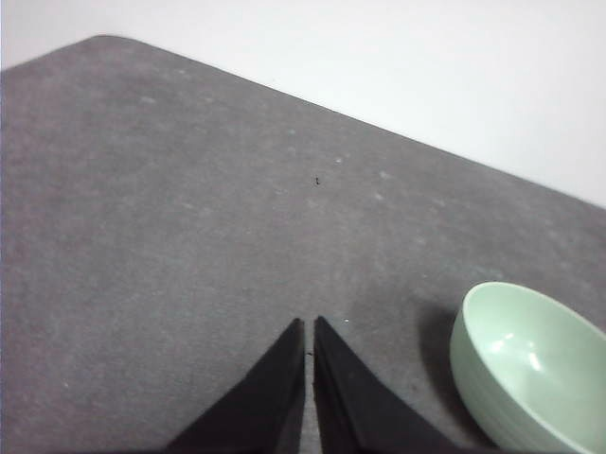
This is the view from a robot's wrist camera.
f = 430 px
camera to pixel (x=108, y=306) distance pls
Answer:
The camera is 0.25 m from pixel (x=108, y=306).
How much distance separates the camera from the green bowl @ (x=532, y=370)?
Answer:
It's about 0.32 m away.
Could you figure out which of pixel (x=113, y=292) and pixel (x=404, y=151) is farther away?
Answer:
That's pixel (x=404, y=151).
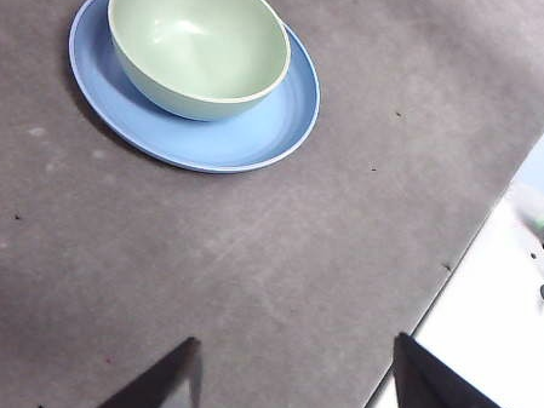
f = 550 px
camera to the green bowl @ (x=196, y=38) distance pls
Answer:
The camera is 0.48 m from the green bowl @ (x=196, y=38).
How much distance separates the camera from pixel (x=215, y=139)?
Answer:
It's about 0.44 m away.
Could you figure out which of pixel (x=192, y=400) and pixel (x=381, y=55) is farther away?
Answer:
That's pixel (x=381, y=55).
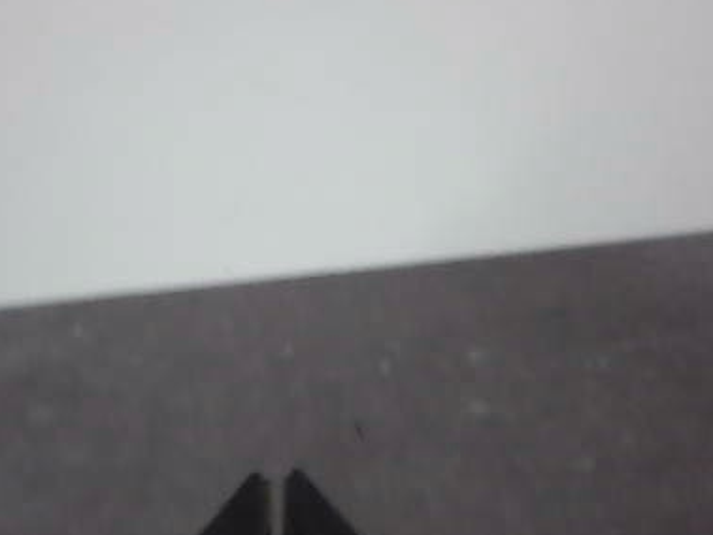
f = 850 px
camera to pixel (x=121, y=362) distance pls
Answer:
The camera is 0.63 m from pixel (x=121, y=362).
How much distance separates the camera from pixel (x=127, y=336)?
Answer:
It's about 0.67 m away.
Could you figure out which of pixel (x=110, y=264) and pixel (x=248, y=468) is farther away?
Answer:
That's pixel (x=110, y=264).
